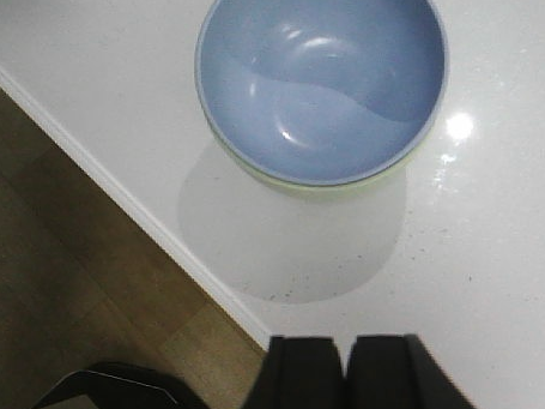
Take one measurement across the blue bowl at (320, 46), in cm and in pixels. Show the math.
True span ≈ 13.4 cm
Edge pixels: (195, 66), (444, 66)
Span in the image = 444 - 195 = 249 px
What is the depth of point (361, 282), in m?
0.35
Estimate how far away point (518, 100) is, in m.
0.39
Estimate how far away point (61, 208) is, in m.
1.18
